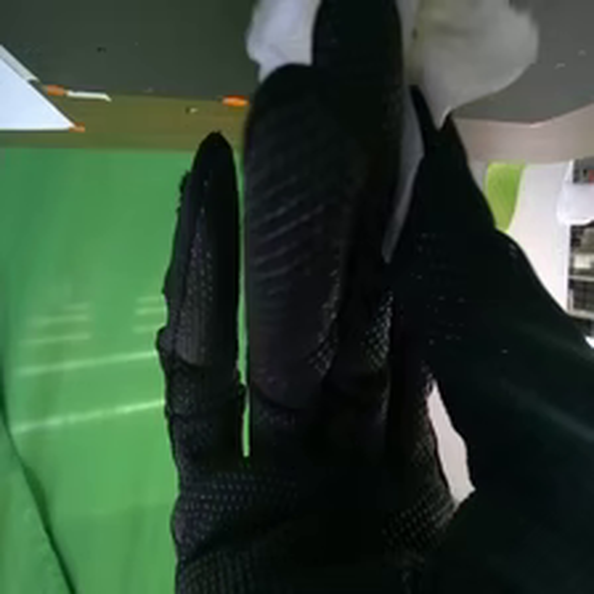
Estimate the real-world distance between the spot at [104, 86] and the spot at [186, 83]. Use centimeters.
5.1 cm

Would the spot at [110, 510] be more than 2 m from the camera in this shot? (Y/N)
N

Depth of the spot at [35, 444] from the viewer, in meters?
1.051 m

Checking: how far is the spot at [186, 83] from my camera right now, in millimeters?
196 mm

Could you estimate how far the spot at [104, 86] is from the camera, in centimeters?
18.9 cm

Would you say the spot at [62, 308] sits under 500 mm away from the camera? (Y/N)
N

